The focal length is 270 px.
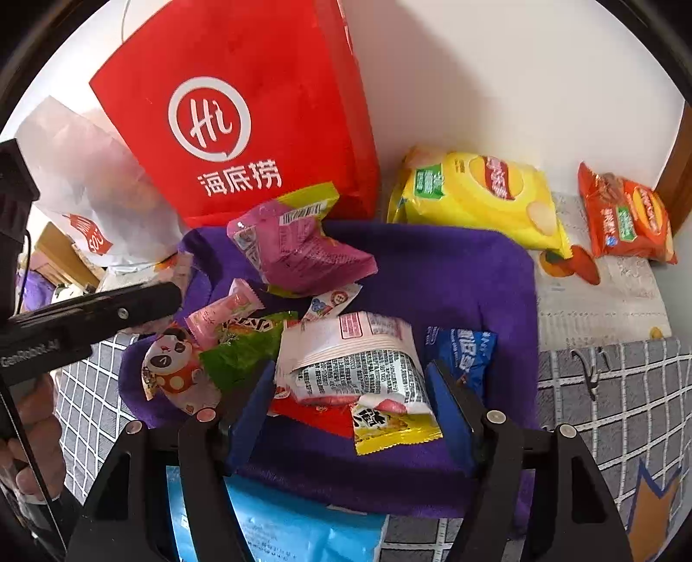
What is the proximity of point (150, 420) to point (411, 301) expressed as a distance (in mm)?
238

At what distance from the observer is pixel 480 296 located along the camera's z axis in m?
0.191

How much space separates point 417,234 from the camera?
0.212 metres

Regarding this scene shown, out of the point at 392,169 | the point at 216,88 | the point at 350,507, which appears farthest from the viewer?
the point at 392,169

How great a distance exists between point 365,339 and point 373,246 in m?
0.134

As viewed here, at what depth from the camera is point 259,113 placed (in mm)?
152

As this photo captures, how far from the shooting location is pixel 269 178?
0.205 m

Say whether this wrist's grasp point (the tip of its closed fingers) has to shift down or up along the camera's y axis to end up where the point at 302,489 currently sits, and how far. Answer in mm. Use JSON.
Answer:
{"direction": "down", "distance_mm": 75}

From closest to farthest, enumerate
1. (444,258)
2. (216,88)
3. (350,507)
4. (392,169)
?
(350,507) → (216,88) → (444,258) → (392,169)

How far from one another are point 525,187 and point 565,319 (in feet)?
0.439

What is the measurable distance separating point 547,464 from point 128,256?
0.455 m

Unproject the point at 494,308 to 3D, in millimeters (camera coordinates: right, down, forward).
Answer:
(106, 10, 177)

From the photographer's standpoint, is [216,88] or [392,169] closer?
[216,88]

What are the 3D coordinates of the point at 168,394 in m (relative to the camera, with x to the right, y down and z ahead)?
(-0.130, 0.072, 0.148)

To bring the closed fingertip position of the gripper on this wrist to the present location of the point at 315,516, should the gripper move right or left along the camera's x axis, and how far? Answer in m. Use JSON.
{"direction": "left", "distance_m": 0.019}

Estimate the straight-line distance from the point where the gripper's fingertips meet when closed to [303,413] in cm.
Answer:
5.6

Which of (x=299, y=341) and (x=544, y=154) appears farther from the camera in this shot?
(x=544, y=154)

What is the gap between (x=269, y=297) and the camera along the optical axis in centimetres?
23.4

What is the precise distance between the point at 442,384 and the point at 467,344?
0.082m

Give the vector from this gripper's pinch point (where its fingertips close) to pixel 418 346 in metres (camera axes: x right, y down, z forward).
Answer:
(0.047, 0.001, 0.057)

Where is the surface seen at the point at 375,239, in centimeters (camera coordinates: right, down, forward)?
(2.1, -4.6, 22.4)

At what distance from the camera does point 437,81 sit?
19.1cm

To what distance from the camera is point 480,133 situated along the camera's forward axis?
23.1 centimetres

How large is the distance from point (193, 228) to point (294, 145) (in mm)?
190

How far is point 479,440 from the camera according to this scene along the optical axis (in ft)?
0.209

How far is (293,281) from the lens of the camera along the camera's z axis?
191 millimetres

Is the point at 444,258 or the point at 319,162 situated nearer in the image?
the point at 319,162
